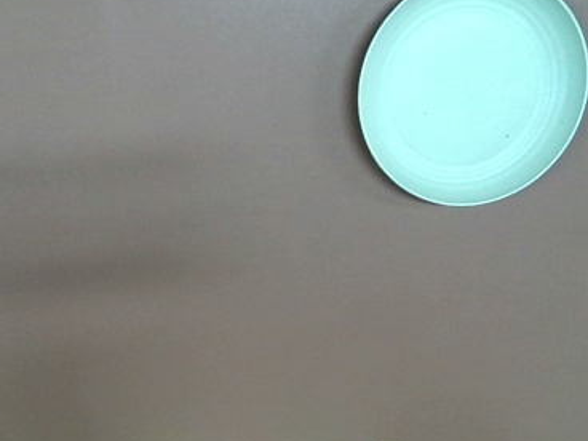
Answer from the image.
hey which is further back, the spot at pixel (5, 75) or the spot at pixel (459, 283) The spot at pixel (459, 283).
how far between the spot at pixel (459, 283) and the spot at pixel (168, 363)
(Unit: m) 0.331m.
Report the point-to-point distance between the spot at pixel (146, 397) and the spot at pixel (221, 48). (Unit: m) 0.390m.
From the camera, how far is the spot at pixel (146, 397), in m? 0.686m.
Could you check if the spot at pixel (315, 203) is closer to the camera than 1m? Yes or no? Yes.
